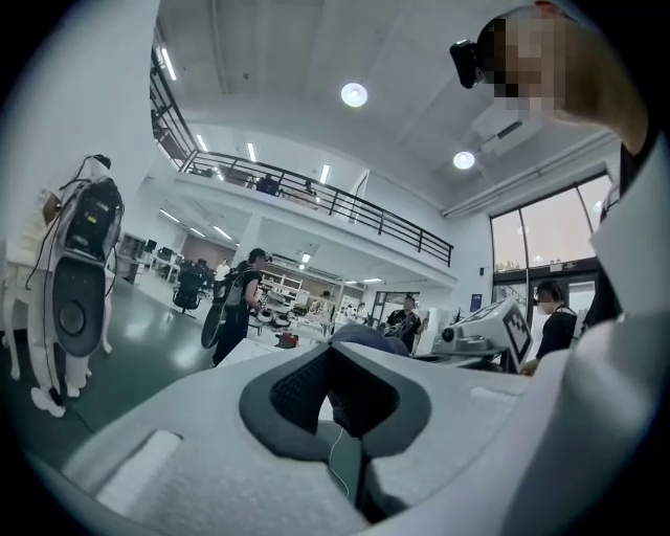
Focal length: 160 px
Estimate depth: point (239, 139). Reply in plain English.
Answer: About 404 centimetres.
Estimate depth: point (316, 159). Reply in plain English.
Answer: About 457 centimetres.
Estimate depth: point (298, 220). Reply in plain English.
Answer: About 316 centimetres.
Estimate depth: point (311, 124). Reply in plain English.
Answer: About 350 centimetres.
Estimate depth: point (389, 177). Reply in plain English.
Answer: About 425 centimetres.
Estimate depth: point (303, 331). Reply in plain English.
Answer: About 334 centimetres.
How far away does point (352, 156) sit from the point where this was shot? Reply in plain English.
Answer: The camera is 400 centimetres from point (352, 156).
